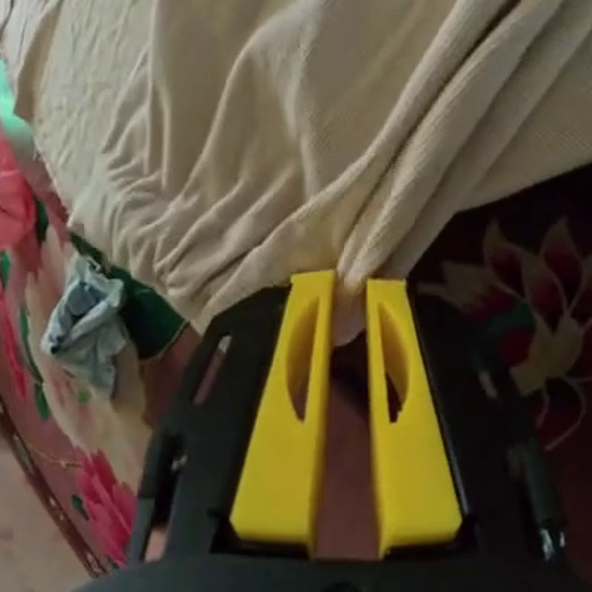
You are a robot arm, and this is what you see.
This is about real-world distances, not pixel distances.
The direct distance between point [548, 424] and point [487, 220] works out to 0.125 m.
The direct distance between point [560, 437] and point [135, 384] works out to 0.479 m.
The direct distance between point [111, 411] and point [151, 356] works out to 0.221 m.
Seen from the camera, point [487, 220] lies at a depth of 0.208 m.
